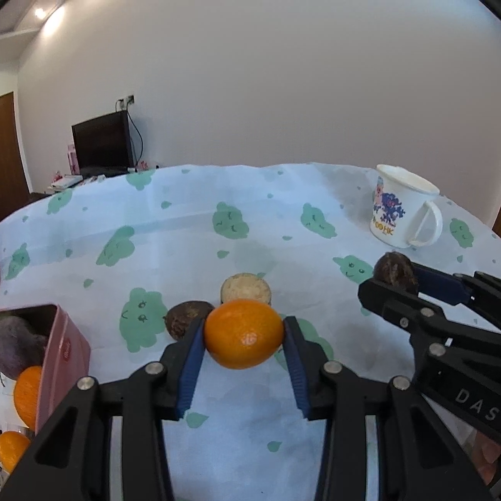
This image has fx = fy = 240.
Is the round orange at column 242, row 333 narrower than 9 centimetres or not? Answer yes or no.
Yes

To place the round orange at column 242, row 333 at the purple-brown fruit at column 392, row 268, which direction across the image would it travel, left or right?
Right

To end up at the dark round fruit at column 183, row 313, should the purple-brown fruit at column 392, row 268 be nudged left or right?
Left

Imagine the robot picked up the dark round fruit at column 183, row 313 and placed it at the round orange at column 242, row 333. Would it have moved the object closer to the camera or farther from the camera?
Closer

